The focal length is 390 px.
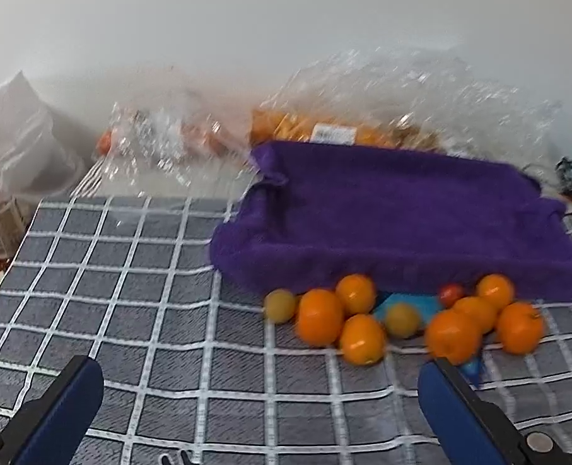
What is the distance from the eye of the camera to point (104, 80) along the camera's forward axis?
0.559 m

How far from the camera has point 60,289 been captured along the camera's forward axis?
0.951 feet

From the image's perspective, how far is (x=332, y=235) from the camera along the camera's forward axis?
1.190ft

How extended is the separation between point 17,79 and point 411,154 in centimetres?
54.6

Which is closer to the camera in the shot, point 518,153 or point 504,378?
point 504,378

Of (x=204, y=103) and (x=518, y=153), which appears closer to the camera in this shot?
(x=204, y=103)

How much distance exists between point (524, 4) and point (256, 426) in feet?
2.290

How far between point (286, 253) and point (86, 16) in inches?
20.75

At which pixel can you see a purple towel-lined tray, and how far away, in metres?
(399, 210), 0.407 metres

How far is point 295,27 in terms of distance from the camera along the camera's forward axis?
1.718ft

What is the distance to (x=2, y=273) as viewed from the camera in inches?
20.07

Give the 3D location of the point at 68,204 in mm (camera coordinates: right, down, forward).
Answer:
(-231, -32, 367)

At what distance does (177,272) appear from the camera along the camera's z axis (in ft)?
1.051

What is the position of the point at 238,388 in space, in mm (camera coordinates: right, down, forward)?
(-30, 99, 232)

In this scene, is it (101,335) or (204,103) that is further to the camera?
(204,103)

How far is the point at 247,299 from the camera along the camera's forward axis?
299 millimetres

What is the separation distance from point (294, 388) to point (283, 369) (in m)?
0.017

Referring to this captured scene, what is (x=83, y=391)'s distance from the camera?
8.7 centimetres
